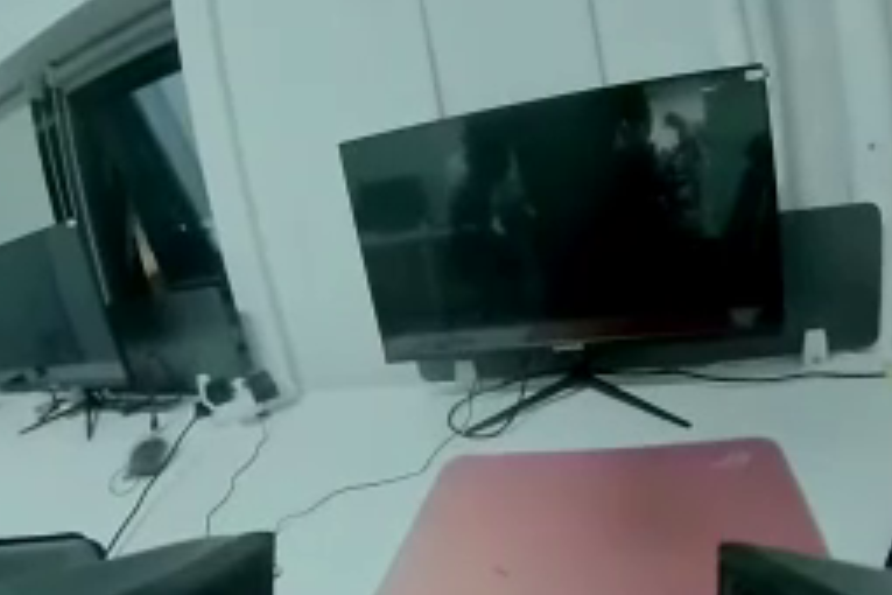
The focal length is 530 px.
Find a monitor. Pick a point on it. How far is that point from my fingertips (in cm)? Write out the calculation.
Where the fingertips would meet: pixel (464, 543), depth: about 10.7 cm
Monitor: pixel (575, 222), depth: about 73.3 cm
Ahead = object depth - fingertip depth = 73.3 - 10.7 = 62.6 cm
Right of the fingertips: about 11.6 cm
Down from the fingertips: about -15.4 cm
Total distance = sqrt(ahead^2 + right^2 + down^2) = sqrt(62.6^2 + 11.6^2 + (-15.4)^2) = 65.5 cm
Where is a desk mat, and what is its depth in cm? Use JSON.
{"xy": [582, 593], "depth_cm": 46.1}
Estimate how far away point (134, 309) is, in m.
1.14
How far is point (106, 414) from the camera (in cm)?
112.5
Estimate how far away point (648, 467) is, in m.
0.64
